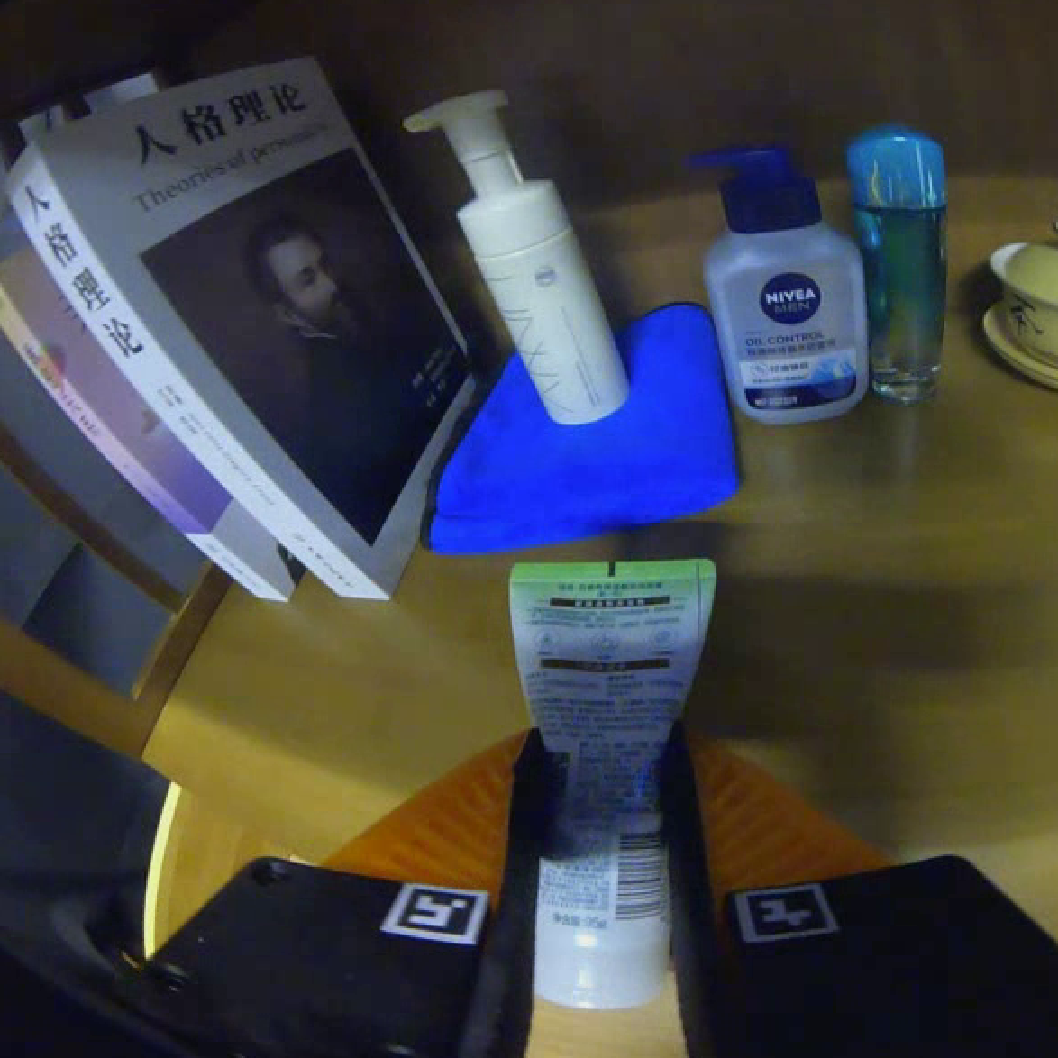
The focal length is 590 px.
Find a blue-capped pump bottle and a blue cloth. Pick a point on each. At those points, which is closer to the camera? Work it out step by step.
Blue-capped pump bottle: at (783, 260), depth ≈ 18.4 cm
Blue cloth: at (550, 482), depth ≈ 24.1 cm
Compare the depths: 18.4 < 24.1
Closer: blue-capped pump bottle
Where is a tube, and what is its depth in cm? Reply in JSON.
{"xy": [597, 680], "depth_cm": 12.7}
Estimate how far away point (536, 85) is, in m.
0.220
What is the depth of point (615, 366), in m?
0.262
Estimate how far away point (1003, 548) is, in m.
0.180
